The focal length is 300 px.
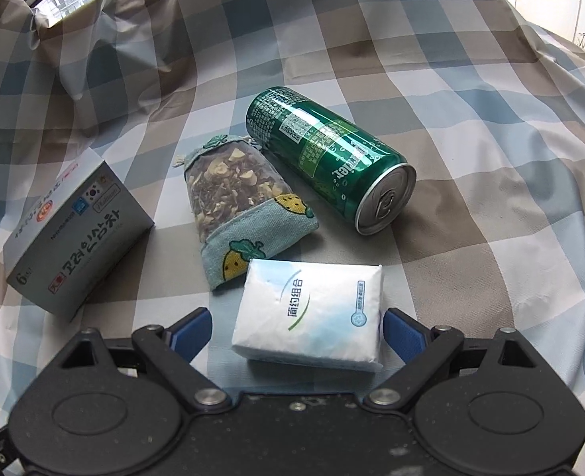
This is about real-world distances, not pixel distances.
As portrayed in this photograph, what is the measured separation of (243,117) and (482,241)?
0.27 meters

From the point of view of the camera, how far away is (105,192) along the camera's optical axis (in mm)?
186

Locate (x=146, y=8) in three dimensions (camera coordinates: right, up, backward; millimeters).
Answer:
(-239, 369, -330)

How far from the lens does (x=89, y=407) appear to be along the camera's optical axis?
4.4 centimetres

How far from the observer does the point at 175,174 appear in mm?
272

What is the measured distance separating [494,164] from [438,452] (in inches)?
9.31

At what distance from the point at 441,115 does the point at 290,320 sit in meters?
0.25

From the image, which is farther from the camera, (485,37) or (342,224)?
(485,37)

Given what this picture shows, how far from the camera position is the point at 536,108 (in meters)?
0.24

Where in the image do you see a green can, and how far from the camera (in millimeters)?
[332,163], 174 millimeters

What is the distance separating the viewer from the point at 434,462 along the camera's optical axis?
0.04 metres

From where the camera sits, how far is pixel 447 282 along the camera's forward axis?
16.3 centimetres

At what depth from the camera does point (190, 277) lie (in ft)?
0.66

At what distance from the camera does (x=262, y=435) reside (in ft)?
0.15

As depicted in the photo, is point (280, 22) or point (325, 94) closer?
point (325, 94)

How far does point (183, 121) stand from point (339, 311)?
32.0cm

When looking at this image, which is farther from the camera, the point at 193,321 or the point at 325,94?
the point at 325,94

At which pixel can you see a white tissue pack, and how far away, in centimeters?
(312, 315), 12.1 centimeters

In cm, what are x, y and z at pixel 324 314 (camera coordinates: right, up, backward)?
(1.3, -3.2, -12.1)
